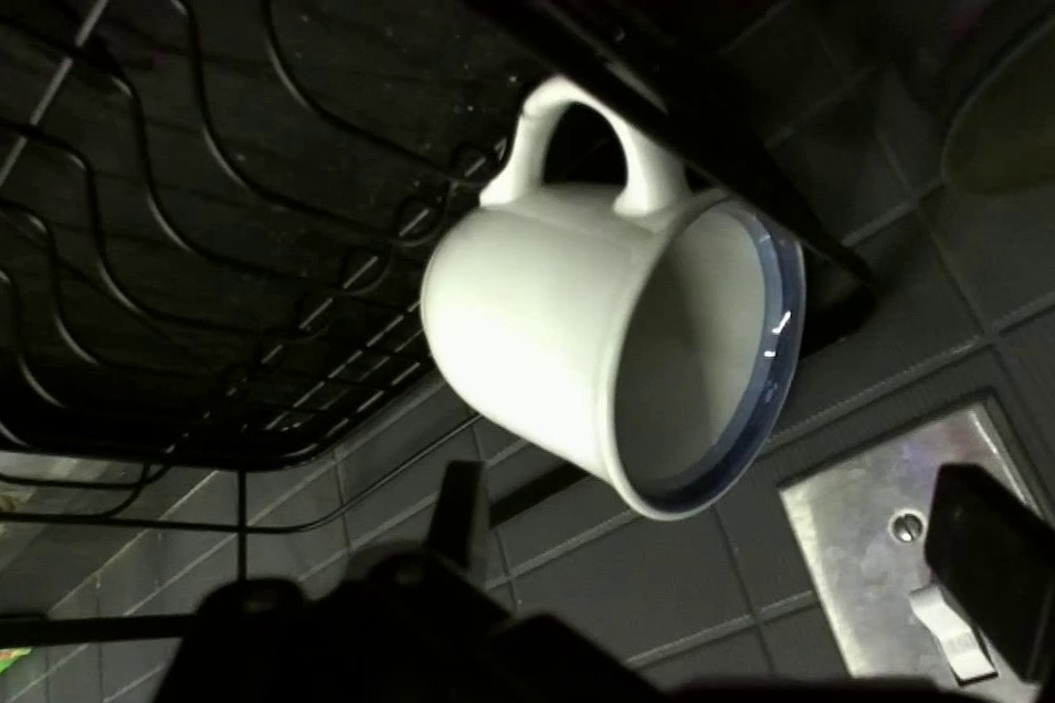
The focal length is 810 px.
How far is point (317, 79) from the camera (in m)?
0.228
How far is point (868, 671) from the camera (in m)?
0.229
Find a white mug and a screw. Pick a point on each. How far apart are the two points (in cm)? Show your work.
White mug: pixel (615, 296), depth ≈ 19.3 cm
Screw: pixel (905, 526), depth ≈ 22.8 cm
Difference in the image plane ≈ 10.3 cm
Depth difference = 22.8 - 19.3 = 3.5 cm
Straight-line distance = √(difference in the image plane² + depth difference²) = √(10.3² + 3.5²) = 10.9 cm
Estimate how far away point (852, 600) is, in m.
0.234
